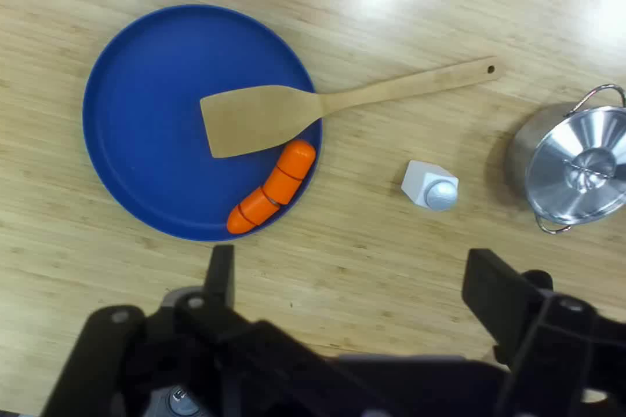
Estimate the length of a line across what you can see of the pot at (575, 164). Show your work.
Actual size ≈ 12.5 cm
Edges: (558, 104), (604, 216)
Size in the image = √((604 - 558)² + (216 - 104)²) = 121 px
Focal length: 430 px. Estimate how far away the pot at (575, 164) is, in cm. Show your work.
Depth = focal length × actual size / size in the image = 430 × 12.5 / 121 = 44.4 cm
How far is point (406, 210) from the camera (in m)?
0.499
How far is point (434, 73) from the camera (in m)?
0.427
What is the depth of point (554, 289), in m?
0.548
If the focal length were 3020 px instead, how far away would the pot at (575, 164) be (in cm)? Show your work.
Depth = focal length × actual size / size in the image = 3020 × 12.5 / 121 = 312.0 cm
